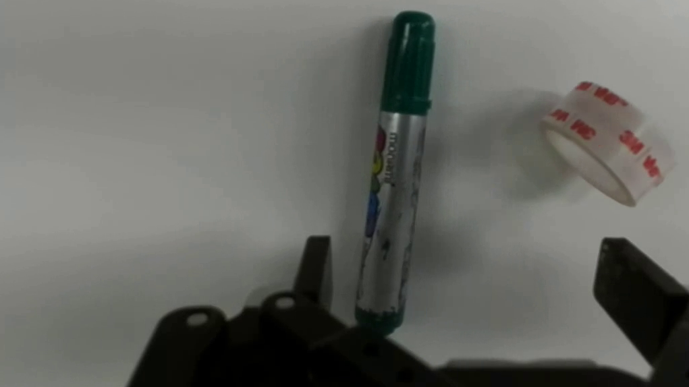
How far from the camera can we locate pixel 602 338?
216 millimetres

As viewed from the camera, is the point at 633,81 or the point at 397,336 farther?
the point at 397,336

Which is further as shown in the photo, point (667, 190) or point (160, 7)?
point (667, 190)

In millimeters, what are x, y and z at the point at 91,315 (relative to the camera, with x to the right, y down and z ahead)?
(-100, 49, 203)

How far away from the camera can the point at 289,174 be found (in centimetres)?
19.0

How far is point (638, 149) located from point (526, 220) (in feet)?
0.19

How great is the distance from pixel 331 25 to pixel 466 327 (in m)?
0.14

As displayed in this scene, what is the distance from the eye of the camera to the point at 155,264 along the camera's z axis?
0.20 metres

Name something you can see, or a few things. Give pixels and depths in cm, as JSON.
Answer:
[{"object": "green-capped marker", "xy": [393, 206], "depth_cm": 17.6}]

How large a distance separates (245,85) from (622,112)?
0.13 metres

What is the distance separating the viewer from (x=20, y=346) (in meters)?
0.21

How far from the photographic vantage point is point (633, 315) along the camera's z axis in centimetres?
13.3

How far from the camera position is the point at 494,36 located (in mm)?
179

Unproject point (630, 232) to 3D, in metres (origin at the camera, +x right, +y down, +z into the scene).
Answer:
(0.120, 0.017, 0.202)

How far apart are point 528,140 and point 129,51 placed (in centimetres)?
14.9

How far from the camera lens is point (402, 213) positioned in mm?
178

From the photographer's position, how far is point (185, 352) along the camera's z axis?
0.325 ft

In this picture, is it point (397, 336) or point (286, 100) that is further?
point (397, 336)
